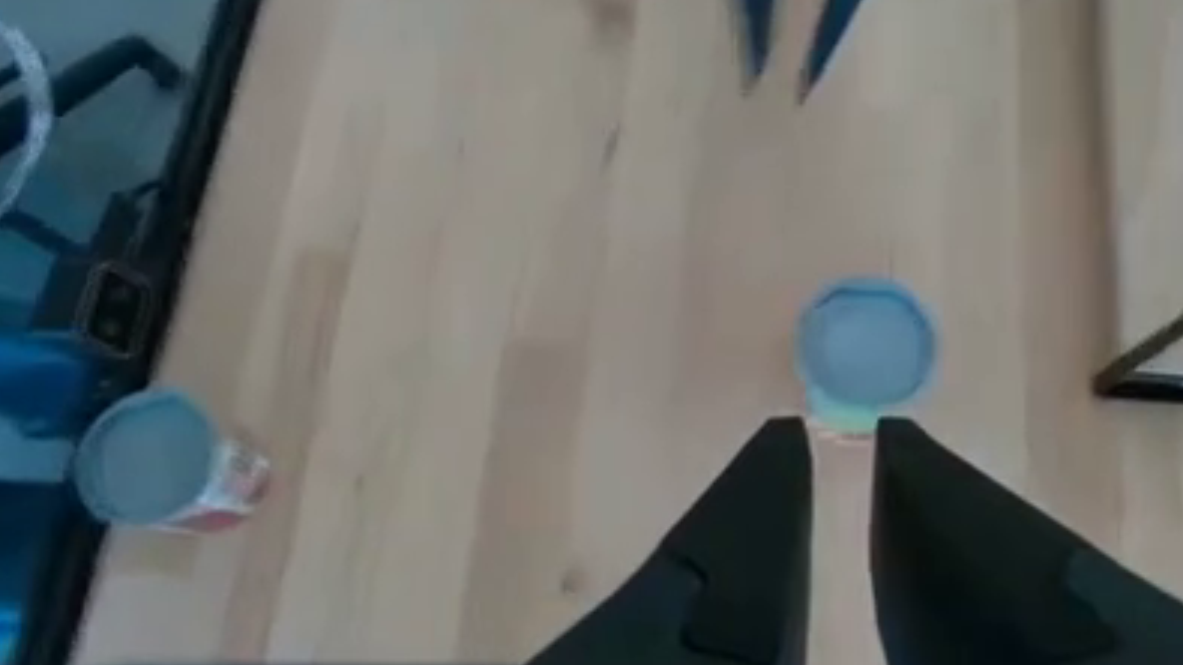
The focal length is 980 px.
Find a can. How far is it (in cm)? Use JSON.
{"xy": [172, 474], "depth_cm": 45.3}
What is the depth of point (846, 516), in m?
0.502
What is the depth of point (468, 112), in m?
0.581
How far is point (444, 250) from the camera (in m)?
0.551
